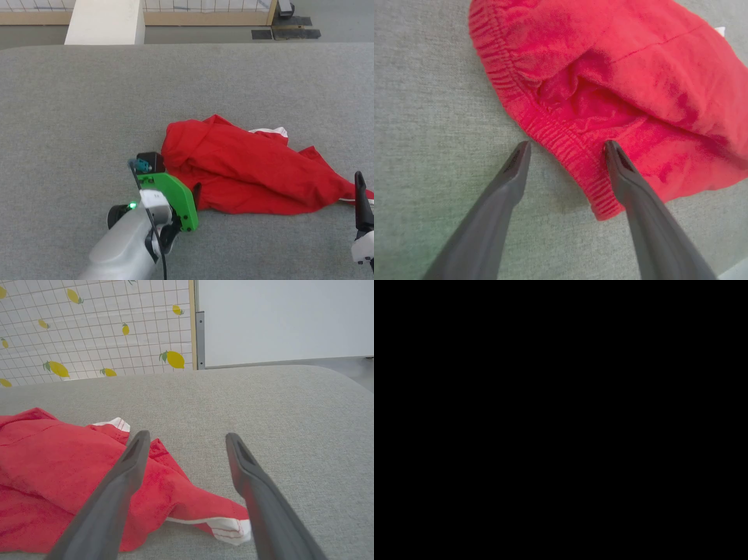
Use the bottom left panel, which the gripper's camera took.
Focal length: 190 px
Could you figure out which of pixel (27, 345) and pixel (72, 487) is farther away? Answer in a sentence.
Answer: Of the pair pixel (27, 345) and pixel (72, 487), the one farther out is pixel (27, 345).
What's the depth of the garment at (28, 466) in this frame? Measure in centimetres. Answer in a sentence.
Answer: Measured from the camera, the garment at (28, 466) is 17.9 cm away.
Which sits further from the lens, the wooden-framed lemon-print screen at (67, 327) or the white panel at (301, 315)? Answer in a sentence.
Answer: Depth comparison of the white panel at (301, 315) and the wooden-framed lemon-print screen at (67, 327): the farther is the white panel.
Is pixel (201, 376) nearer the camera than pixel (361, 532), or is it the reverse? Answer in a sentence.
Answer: In the depth comparison of pixel (201, 376) and pixel (361, 532), the closer one is pixel (361, 532).
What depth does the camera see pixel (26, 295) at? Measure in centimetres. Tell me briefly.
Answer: Along the camera's viewing axis, pixel (26, 295) is 73.2 cm out.
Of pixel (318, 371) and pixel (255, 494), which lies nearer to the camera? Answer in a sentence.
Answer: Checking pixel (318, 371) against pixel (255, 494), the one with less depth is pixel (255, 494).
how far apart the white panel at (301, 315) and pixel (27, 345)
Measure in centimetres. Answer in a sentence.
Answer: Going straight from the white panel at (301, 315) to pixel (27, 345) covers 134.6 cm.
